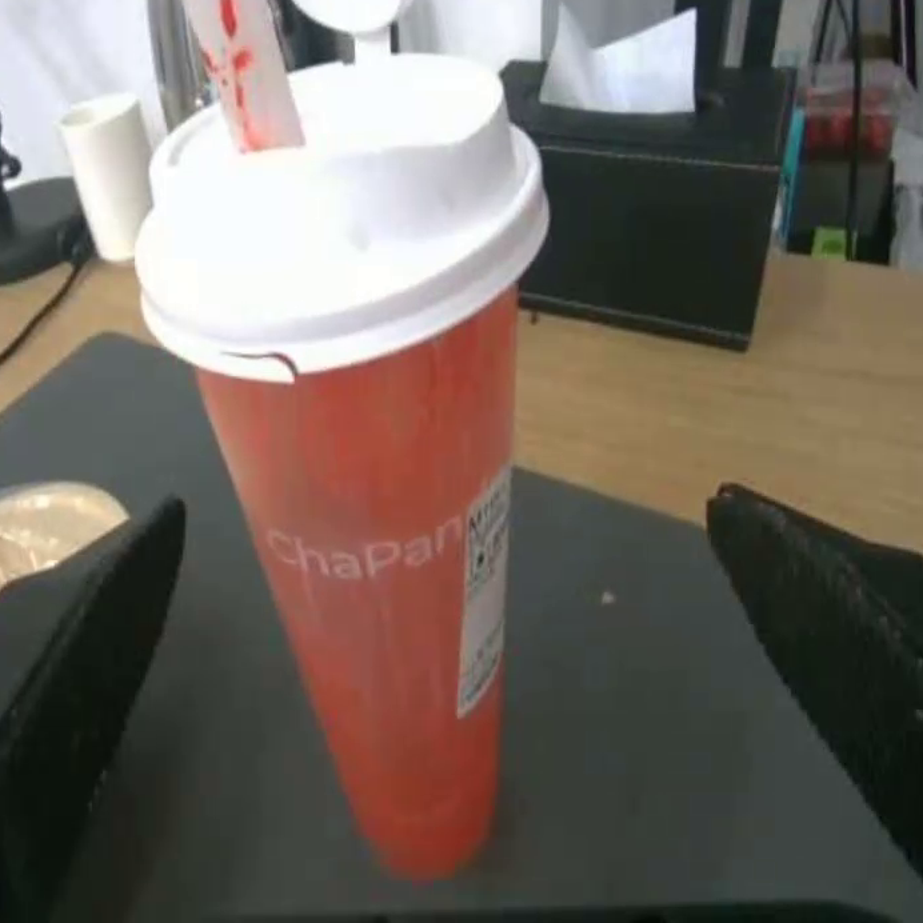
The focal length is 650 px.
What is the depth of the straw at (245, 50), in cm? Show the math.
True span ~ 1.1 cm
Edges: (207, 62), (277, 42)
Span in the image = sqrt((277 - 207)**2 + (62 - 42)**2) = 73 px
Distance from the camera = focal length * true span / span in the image = 650 * 1.1 / 73 = 9.8 cm
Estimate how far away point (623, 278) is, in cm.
41.7
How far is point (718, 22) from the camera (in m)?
0.519
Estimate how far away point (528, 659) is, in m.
0.280
